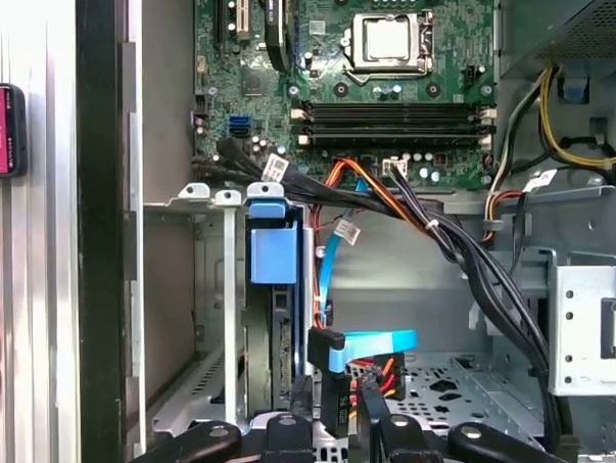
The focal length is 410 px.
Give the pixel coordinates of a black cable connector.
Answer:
[337,406]

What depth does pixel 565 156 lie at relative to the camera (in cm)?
29.1

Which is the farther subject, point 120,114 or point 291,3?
point 291,3

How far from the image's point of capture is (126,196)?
7.18 inches

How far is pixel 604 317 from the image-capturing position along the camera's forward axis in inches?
7.25

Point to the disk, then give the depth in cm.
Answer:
(272, 255), 19.4 cm

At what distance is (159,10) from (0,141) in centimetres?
19.6

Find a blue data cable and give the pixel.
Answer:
(372, 344)

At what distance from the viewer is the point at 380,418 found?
113mm

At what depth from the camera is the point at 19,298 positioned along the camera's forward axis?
358 mm

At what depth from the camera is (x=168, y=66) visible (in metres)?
0.272

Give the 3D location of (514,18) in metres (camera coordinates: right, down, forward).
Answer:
(0.162, -0.167, 0.313)

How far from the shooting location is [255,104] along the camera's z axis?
0.331m

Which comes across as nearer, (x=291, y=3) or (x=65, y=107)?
(x=291, y=3)

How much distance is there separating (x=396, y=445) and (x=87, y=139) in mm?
170

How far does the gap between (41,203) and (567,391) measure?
1.342ft

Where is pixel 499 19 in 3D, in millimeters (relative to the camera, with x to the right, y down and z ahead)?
(158, -175, 330)

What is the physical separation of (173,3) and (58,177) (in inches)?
7.18

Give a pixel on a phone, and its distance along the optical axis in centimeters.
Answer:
(0,128), 34.1 centimeters

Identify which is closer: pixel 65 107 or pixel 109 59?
pixel 109 59

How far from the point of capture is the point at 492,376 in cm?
31.8
